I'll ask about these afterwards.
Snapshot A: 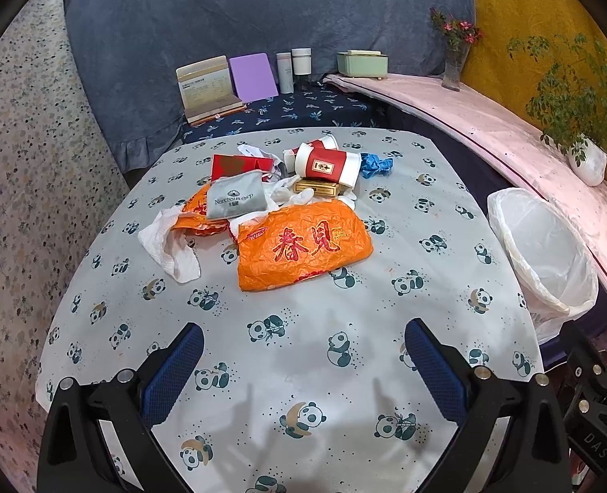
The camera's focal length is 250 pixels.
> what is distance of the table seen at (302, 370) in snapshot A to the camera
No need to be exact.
~19 centimeters
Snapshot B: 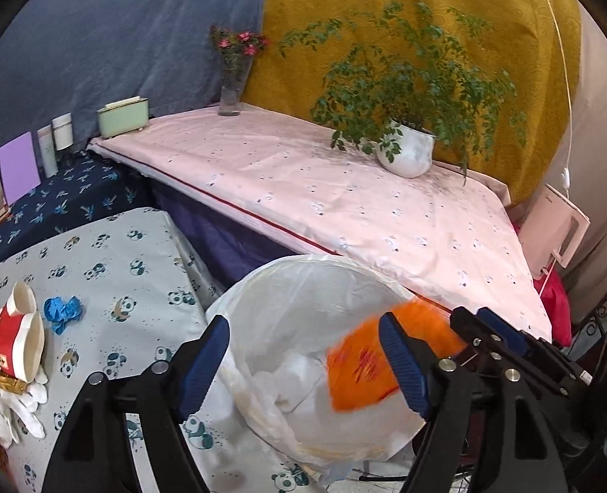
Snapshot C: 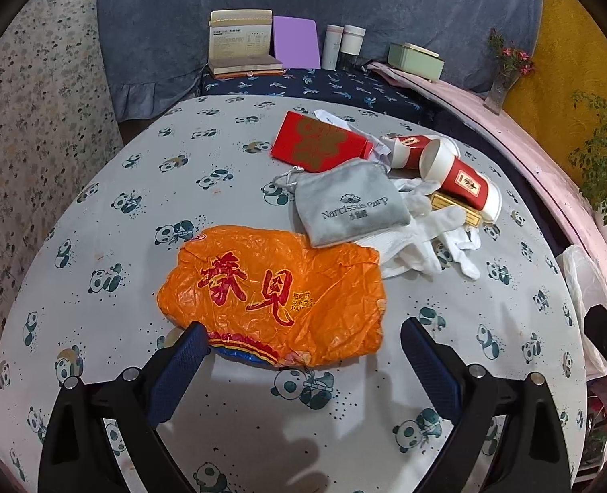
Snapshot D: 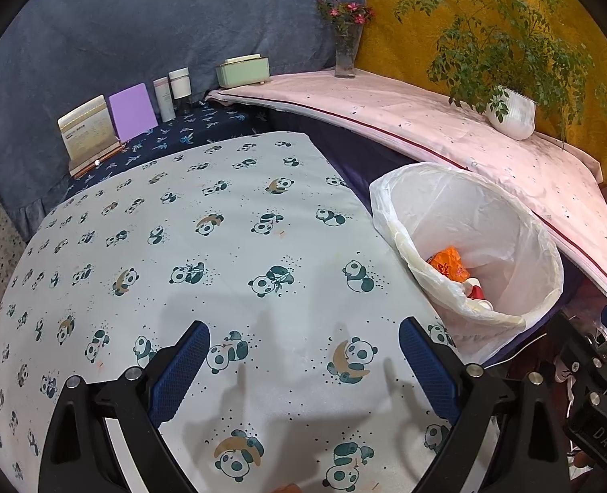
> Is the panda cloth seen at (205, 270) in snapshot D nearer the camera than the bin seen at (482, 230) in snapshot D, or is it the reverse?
The panda cloth
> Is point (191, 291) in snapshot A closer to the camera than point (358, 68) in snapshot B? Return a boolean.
True
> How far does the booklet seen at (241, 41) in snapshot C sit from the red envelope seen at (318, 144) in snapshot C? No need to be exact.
~69 centimeters
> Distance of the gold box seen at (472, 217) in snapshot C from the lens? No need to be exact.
~19 centimeters
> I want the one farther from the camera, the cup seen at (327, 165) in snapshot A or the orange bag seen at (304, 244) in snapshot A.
The cup
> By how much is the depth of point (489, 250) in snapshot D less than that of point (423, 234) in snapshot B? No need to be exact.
8 centimeters
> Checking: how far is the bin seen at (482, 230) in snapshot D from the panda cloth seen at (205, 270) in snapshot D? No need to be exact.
~39 centimeters
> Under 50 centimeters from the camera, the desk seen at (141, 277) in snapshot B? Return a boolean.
True
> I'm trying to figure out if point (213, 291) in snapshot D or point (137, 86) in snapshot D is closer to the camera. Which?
Point (213, 291) in snapshot D
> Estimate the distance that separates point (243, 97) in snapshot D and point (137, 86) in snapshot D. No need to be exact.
~48 centimeters
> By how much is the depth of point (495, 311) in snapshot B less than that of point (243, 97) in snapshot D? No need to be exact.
40 centimeters
